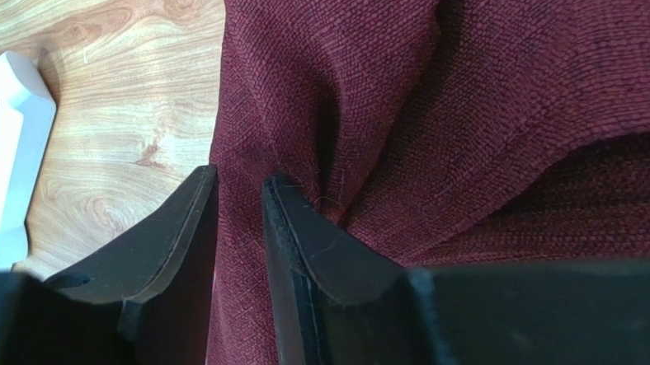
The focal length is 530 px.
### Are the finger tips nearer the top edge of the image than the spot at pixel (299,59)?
No.

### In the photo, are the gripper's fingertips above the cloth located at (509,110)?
No.

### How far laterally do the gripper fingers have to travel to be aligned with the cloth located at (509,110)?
5.3 centimetres to the right, more or less.

